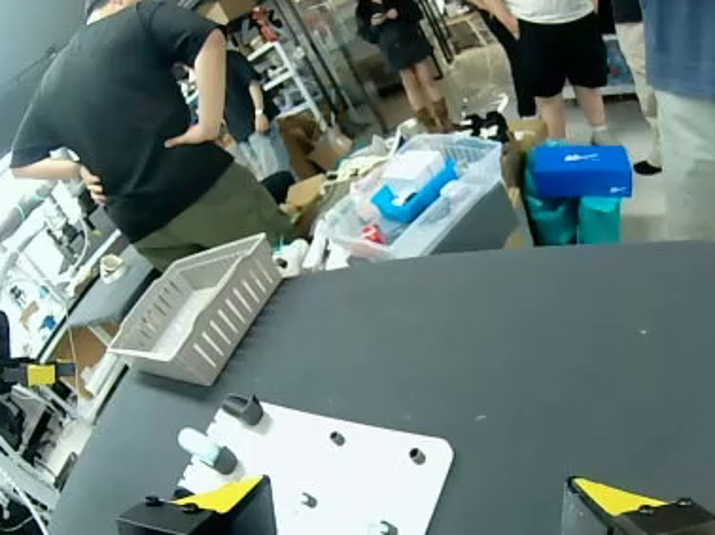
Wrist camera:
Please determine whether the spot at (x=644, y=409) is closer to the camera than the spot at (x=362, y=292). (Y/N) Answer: Y
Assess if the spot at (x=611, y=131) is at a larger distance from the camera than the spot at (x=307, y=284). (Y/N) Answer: Y
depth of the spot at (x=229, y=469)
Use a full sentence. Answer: The depth of the spot at (x=229, y=469) is 34.4cm.
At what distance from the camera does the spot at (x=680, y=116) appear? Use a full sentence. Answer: By my estimate, the spot at (x=680, y=116) is 42.9cm from the camera.
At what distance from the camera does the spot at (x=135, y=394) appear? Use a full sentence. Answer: In camera coordinates, the spot at (x=135, y=394) has a depth of 64.0cm.
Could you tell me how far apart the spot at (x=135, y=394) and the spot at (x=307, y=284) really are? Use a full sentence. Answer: The spot at (x=135, y=394) and the spot at (x=307, y=284) are 40.4cm apart.
